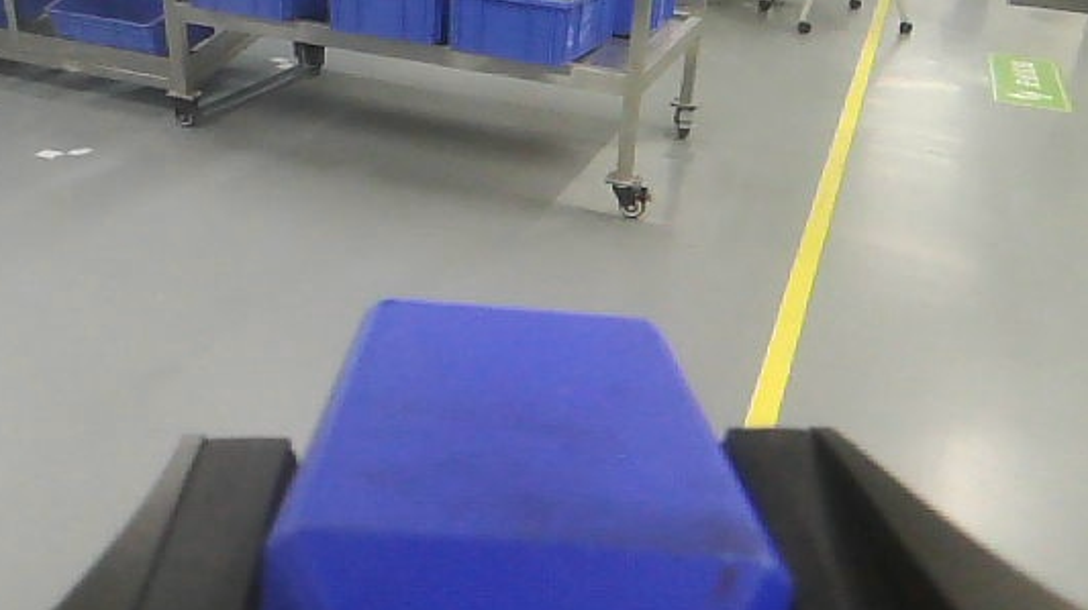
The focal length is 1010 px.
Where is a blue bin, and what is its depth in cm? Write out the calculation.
Position in the image: (519, 553)
Edge pixels: (274, 525), (760, 525)
Span in the image = 760 - 274 = 486 px
Actual span ~ 3.9 cm
Depth = focal length * actual span / span in the image = 1010 * 3.9 / 486 = 8.1 cm
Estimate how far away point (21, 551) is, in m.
1.539
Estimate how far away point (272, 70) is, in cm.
351.3
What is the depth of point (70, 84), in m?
3.362
